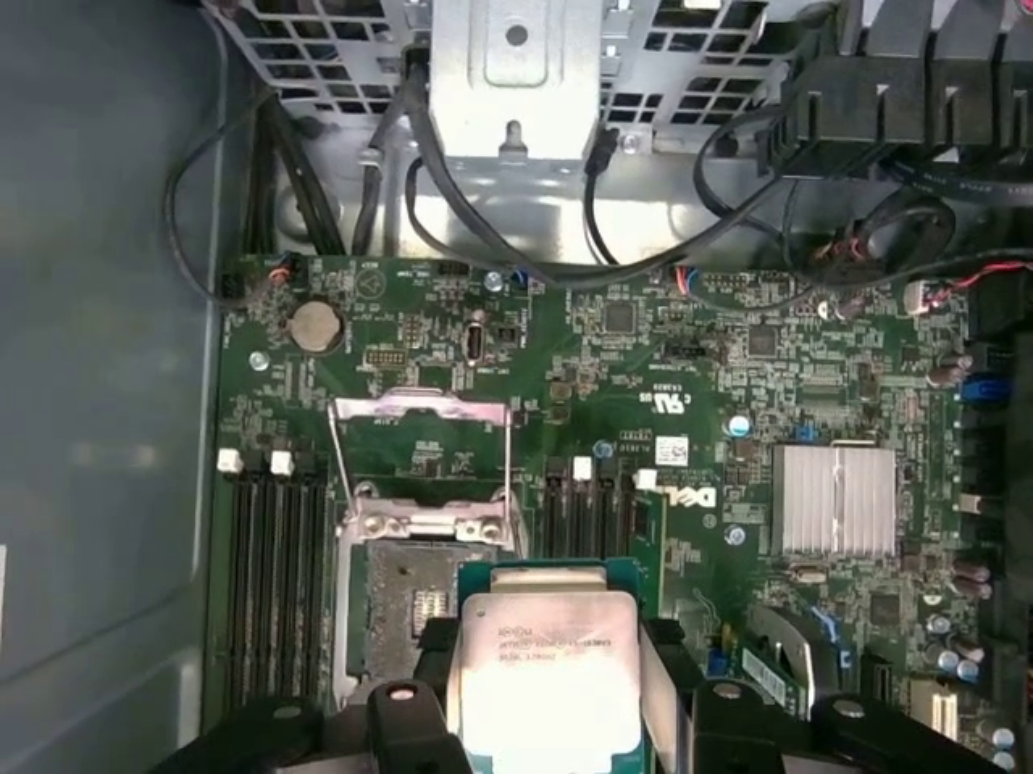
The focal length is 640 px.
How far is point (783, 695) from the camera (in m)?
0.193
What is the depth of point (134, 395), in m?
0.209
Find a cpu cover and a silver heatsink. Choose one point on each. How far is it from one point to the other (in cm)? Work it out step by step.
Cpu cover: pixel (423, 402), depth ≈ 25.6 cm
Silver heatsink: pixel (835, 502), depth ≈ 24.6 cm
Difference in the image plane ≈ 16.4 cm
Depth difference = 25.6 - 24.6 = 1.0 cm
Distance = sqrt(difference in the image plane^2 + depth difference^2) = sqrt(16.4^2 + 1.0^2) = 16.4 cm
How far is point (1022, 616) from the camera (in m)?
0.236
